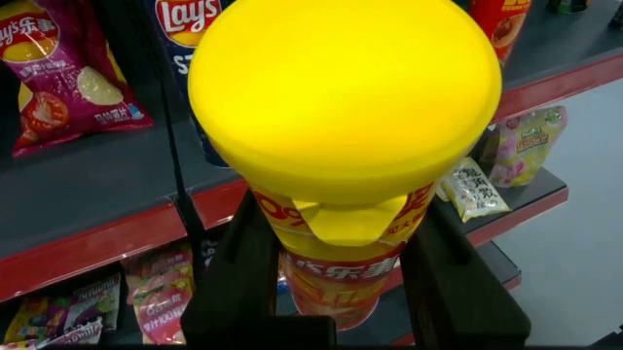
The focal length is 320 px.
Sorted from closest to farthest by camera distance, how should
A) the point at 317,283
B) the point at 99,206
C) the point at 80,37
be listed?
the point at 317,283 < the point at 99,206 < the point at 80,37

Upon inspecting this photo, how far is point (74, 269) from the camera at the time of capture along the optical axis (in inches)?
12.29

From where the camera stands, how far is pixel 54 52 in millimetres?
362

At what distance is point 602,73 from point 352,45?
615mm

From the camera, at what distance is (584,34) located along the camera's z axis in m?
0.522

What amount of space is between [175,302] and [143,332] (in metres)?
0.076

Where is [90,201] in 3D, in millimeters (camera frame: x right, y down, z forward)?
(-230, 20, 329)

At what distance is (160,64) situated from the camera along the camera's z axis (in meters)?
0.499

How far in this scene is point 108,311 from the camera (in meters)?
0.658

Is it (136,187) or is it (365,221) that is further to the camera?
(136,187)

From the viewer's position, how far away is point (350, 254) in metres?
0.075

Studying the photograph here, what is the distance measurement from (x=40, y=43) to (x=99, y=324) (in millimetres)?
526

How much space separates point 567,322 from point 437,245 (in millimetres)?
1395

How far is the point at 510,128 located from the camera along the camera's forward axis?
2.484ft

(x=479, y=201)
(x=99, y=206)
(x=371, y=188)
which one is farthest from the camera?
(x=479, y=201)

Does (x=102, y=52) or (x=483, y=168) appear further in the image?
(x=483, y=168)

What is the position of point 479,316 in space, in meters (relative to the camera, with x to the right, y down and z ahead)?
(0.034, 0.027, 0.063)

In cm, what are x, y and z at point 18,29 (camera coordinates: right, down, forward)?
(-32.1, -17.0, 34.8)

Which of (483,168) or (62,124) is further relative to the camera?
(483,168)

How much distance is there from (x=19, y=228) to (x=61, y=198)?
0.043 m

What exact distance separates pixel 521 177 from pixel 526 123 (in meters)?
0.147

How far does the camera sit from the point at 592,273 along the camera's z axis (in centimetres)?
118.1

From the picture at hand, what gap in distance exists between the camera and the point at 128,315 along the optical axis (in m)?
0.661
